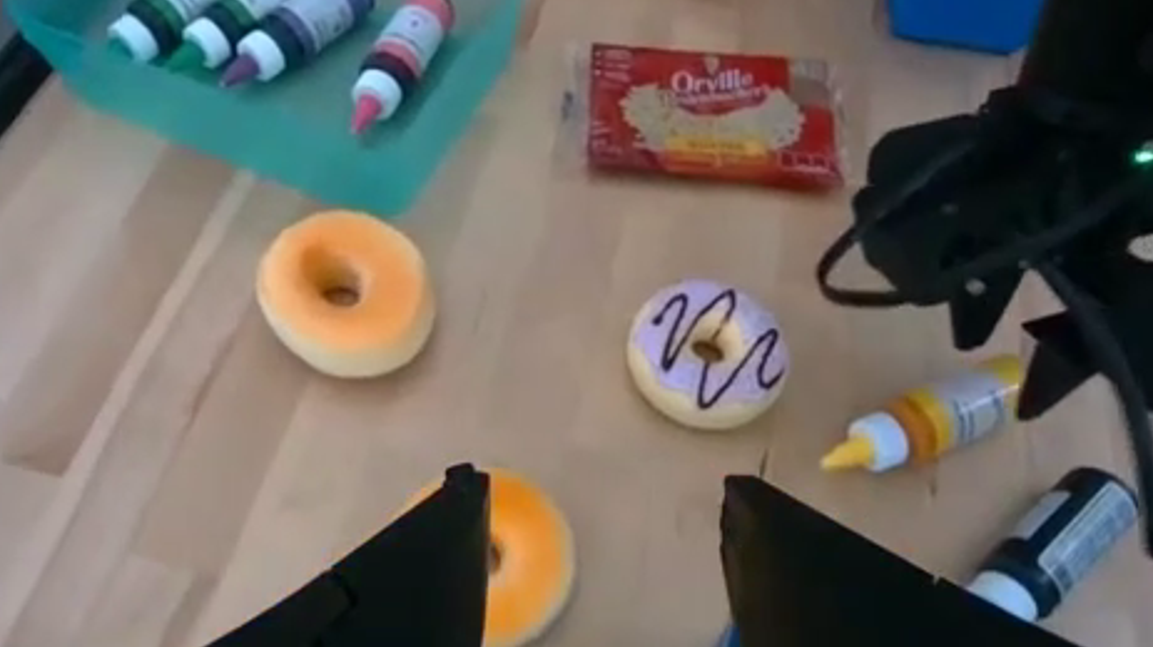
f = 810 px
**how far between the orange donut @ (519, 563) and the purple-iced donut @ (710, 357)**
approximately 14.8 cm

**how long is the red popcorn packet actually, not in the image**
approximately 16.6 cm

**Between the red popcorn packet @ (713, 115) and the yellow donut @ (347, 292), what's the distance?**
approximately 25.9 cm

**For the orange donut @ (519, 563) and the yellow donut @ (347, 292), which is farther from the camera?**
the yellow donut

